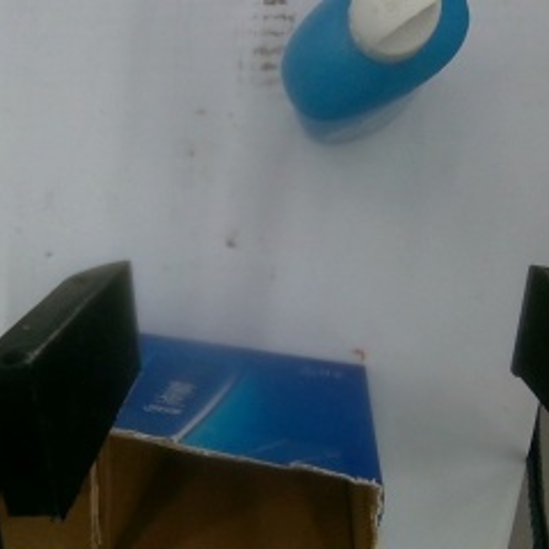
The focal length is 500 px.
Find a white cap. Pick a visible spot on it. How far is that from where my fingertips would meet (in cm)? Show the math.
Where the fingertips would meet: pixel (319, 307), depth ~ 11.4 cm
White cap: pixel (406, 33), depth ~ 18.1 cm
Ahead = object depth - fingertip depth = 18.1 - 11.4 = 6.7 cm
Right of the fingertips ~ 3.7 cm
Down from the fingertips ~ -9.6 cm
Straight-line distance = sqrt(ahead**2 + right**2 + down**2) = sqrt(6.7**2 + 3.7**2 + (-9.6)**2) = 12.3 cm
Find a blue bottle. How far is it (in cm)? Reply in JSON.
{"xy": [369, 46], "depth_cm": 18.8}
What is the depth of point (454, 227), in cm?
37.5
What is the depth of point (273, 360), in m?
0.39
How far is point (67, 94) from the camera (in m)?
0.39
